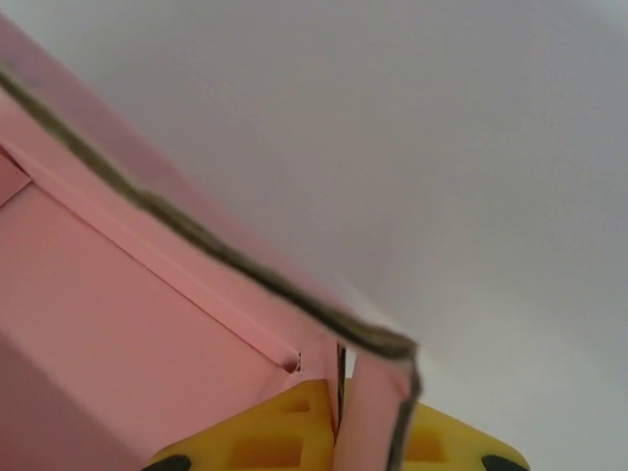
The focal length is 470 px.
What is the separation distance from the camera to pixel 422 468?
0.061 metres

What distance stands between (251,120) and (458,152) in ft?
0.294

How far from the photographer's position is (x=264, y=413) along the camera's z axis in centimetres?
7.8

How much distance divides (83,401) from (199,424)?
0.045 m

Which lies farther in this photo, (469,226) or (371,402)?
(469,226)

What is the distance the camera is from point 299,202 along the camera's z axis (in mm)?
199

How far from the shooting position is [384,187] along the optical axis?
196 mm

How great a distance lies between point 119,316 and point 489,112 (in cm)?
17.4

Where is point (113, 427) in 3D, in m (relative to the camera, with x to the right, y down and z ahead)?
(-0.077, 0.074, 0.181)

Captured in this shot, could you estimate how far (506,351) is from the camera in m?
0.188

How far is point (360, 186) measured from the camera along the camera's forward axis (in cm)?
19.7

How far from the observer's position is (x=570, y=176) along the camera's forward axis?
18.9 centimetres

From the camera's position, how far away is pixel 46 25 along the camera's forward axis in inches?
8.35

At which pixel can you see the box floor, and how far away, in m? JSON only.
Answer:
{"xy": [90, 338], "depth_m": 0.187}

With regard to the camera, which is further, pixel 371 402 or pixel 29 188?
pixel 29 188

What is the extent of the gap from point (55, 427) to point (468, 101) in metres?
0.210

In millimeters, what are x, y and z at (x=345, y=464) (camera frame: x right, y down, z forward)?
(4, 31, 62)
